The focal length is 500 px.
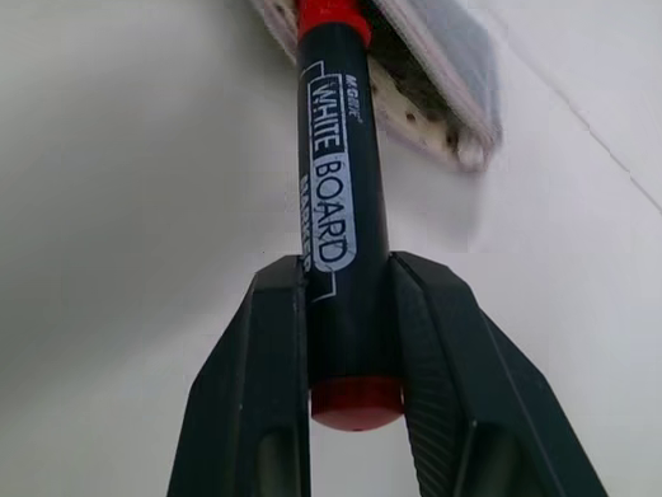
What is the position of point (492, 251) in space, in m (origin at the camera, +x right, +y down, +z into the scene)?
(0.063, 0.001, 0.199)

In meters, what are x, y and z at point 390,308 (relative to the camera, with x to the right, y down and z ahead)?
(0.010, 0.010, 0.087)

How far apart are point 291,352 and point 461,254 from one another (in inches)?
5.43

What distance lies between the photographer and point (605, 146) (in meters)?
0.259

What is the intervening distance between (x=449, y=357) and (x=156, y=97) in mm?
139

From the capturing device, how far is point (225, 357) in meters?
0.068

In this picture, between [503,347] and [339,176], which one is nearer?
[503,347]

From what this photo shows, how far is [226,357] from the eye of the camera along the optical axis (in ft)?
0.224

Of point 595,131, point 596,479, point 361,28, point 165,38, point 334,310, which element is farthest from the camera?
point 595,131

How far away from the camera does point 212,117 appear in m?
0.169

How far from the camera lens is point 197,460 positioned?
5.7cm

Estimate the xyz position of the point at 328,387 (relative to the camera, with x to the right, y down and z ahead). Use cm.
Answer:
(0.0, 2.2, 7.9)

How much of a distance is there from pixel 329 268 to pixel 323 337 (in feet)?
0.041

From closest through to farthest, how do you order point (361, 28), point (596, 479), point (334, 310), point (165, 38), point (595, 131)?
point (596, 479) < point (334, 310) < point (361, 28) < point (165, 38) < point (595, 131)

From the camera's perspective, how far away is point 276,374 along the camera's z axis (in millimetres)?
63

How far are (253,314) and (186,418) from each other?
17mm

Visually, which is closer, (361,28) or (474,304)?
(474,304)

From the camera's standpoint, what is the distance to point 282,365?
64 mm

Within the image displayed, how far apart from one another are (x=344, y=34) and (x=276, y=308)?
78 millimetres

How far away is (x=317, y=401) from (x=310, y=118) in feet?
0.195

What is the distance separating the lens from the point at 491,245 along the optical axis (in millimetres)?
200

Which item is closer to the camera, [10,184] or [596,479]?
[596,479]

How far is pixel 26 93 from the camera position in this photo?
148 millimetres
